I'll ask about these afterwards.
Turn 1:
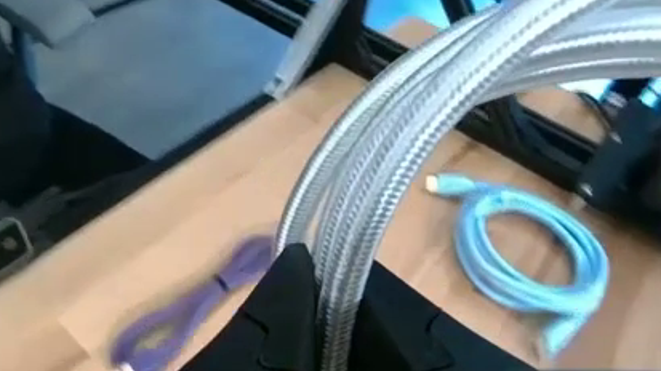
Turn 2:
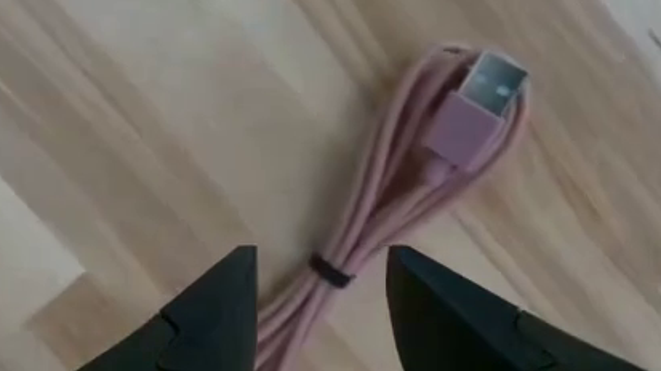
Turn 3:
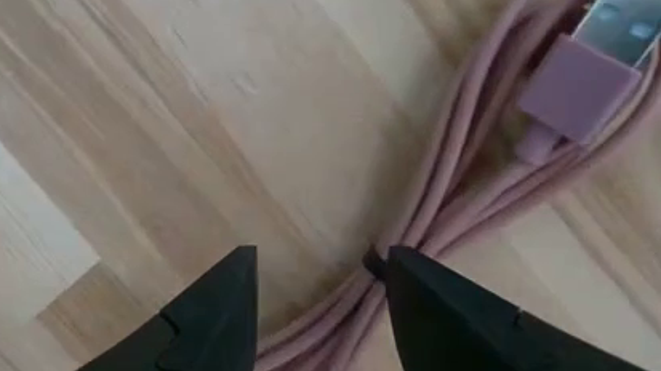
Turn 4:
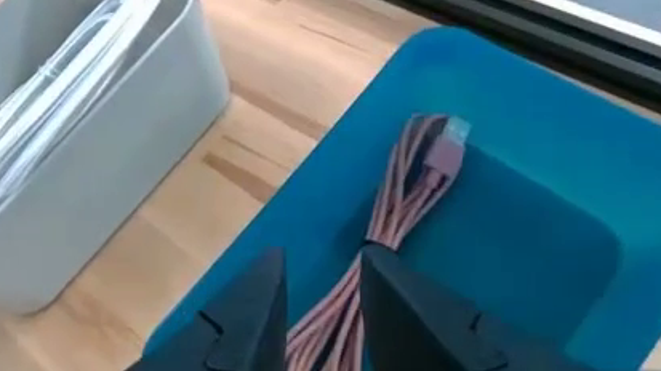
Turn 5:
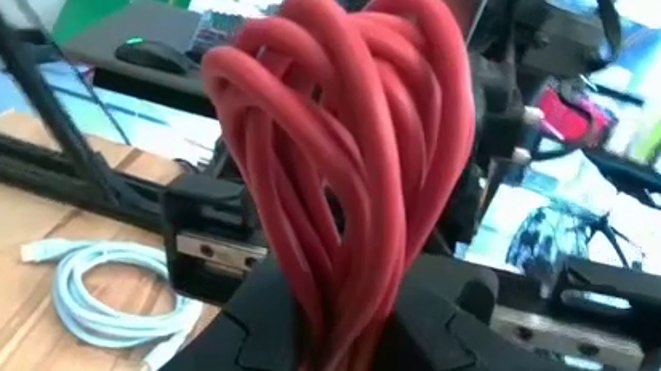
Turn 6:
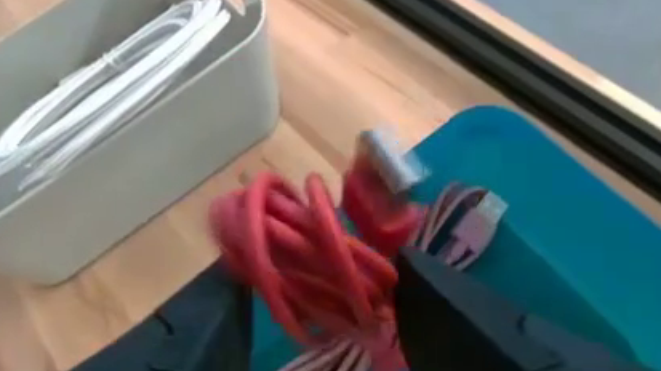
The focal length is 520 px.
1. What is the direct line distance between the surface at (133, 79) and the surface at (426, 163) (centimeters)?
12.5
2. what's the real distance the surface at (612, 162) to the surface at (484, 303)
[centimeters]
22.2
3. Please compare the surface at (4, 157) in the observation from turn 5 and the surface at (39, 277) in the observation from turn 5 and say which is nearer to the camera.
surface at (39, 277) in the observation from turn 5
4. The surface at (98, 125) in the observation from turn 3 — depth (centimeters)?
12.8
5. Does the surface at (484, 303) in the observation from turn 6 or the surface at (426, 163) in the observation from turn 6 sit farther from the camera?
surface at (426, 163) in the observation from turn 6
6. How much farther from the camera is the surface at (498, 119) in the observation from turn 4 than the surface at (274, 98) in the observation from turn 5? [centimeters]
17.3
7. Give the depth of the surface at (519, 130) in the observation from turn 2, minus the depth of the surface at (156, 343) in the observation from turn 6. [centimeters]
7.6
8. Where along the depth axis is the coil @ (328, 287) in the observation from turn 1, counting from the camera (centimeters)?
8.6
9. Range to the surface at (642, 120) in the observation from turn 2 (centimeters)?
14.8
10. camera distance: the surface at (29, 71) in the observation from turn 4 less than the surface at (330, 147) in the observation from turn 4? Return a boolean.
false
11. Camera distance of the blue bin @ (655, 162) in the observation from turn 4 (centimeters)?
20.0
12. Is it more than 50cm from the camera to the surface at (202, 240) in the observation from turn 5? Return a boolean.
false
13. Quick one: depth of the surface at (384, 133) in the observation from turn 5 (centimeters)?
6.8
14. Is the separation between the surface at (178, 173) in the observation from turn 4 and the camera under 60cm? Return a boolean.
true
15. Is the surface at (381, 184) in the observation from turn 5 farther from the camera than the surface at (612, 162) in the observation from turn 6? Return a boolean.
false
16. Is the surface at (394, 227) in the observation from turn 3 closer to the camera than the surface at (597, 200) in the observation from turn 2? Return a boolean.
true
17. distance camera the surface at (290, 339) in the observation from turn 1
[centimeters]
6.6
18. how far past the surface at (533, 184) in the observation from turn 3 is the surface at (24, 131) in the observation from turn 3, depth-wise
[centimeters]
2.2
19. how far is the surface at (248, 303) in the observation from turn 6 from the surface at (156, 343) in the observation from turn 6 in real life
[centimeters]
2.9
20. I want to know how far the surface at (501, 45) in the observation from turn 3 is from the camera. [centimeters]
10.6
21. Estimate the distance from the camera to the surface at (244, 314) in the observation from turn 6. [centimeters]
8.7
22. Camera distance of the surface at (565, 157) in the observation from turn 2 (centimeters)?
15.0
